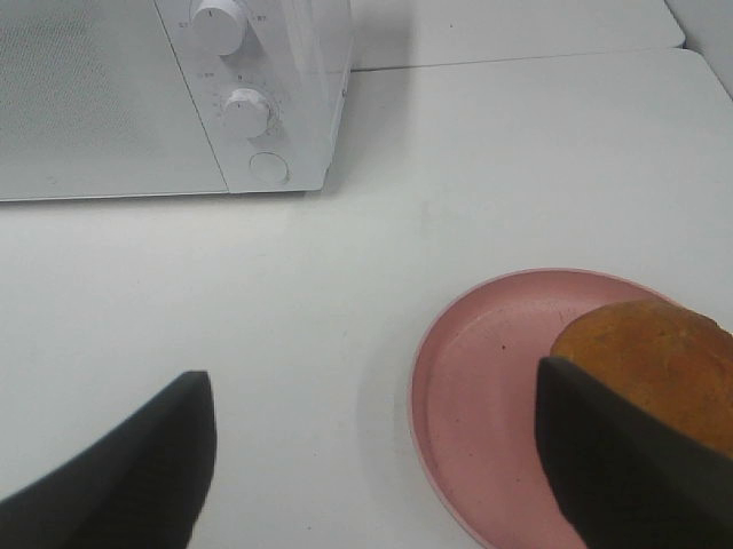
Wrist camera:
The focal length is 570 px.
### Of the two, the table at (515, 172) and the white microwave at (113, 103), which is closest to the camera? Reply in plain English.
The nearer to the camera, of the table at (515, 172) and the white microwave at (113, 103), is the white microwave.

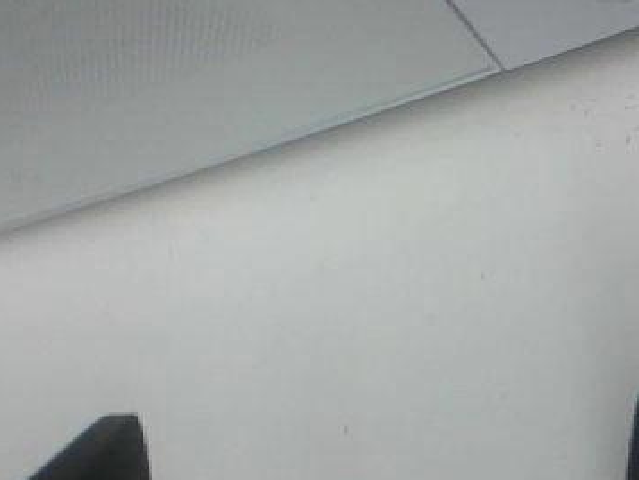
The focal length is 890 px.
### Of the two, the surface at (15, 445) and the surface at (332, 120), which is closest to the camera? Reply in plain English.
The nearer to the camera, of the surface at (15, 445) and the surface at (332, 120), is the surface at (332, 120).

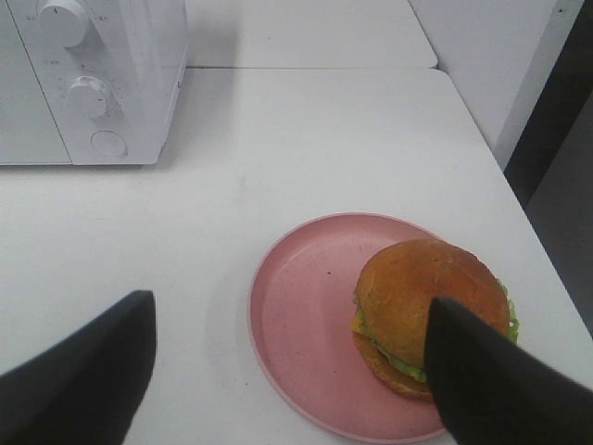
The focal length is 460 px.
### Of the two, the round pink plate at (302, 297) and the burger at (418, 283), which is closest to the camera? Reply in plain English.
The nearer to the camera, of the round pink plate at (302, 297) and the burger at (418, 283), is the burger.

